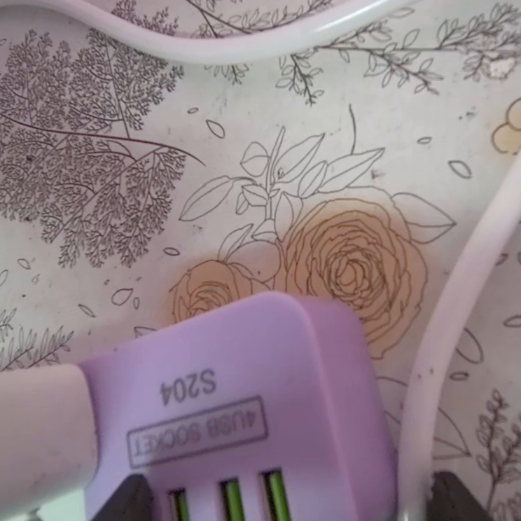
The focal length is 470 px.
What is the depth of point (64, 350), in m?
0.15
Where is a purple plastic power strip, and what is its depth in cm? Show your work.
Pixel: (237, 396)
Edges: (99, 459), (387, 431)
Apparent span = √((387 - 99)² + (459 - 431)²) = 289 px
True span ≈ 6.2 cm
Depth = focal length · true span / apparent span = 470 · 6.2 / 289 = 10.1 cm
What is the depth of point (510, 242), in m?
0.10
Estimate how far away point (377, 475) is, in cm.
9.2
